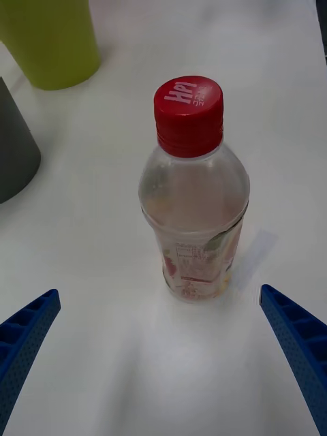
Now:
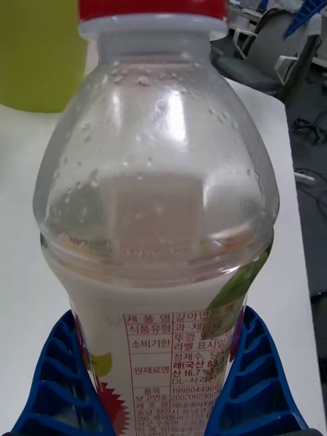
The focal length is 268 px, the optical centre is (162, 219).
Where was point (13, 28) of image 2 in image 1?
[30, 19]
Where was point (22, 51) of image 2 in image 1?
[42, 35]
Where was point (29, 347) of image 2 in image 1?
[117, 233]
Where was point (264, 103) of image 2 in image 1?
out of view
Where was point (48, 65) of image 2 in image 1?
[64, 39]
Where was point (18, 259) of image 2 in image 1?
[93, 186]
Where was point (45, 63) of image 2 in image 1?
[61, 37]
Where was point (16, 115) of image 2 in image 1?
[57, 92]
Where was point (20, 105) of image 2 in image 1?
[57, 83]
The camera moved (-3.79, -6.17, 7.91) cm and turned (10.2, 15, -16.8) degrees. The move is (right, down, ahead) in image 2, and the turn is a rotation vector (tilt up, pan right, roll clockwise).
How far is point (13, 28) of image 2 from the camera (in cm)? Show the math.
Match in image 1: (30, 19)
Lens distortion: small
Corrected for the turn = (30, 19) rotated by (-10.2, -15, 16.8) degrees = (17, 25)
Shift in x = 17 − 13 = 4 px, too small to triangulate
Estimated depth ≈ 33.7 cm
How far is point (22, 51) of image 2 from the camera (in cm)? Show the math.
Match in image 1: (42, 35)
Lens distortion: small
Corrected for the turn = (42, 35) rotated by (-10.2, -15, 16.8) degrees = (23, 44)
Shift in y = 44 − 51 = -7 px, too small to triangulate
Estimated depth ≈ 35.8 cm
